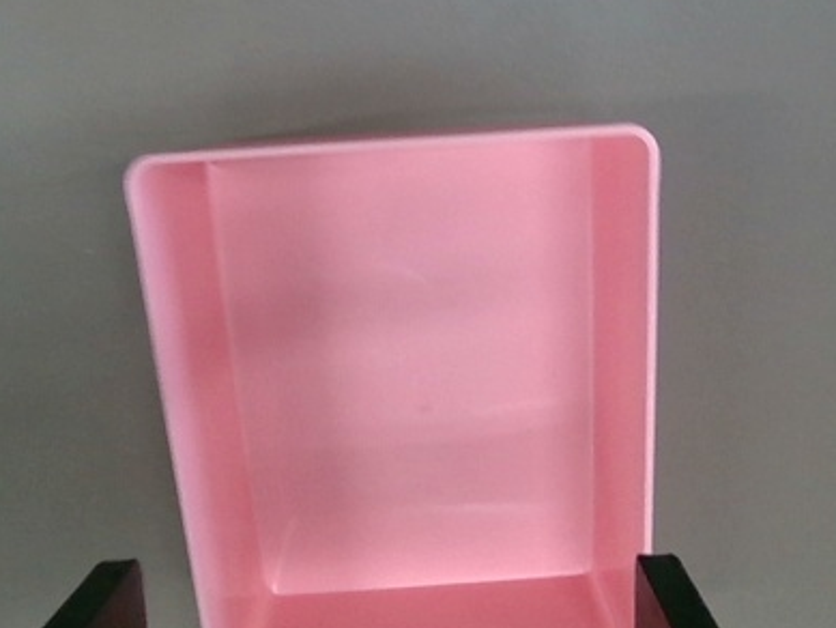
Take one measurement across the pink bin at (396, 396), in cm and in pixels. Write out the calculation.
True size: about 24.4 cm
Opposite edges: (170, 444), (655, 407)
Size in the image = sqrt((655 - 170)^2 + (444 - 407)^2) = 486 px
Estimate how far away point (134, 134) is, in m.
0.461
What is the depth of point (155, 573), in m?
0.540
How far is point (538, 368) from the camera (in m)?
0.511
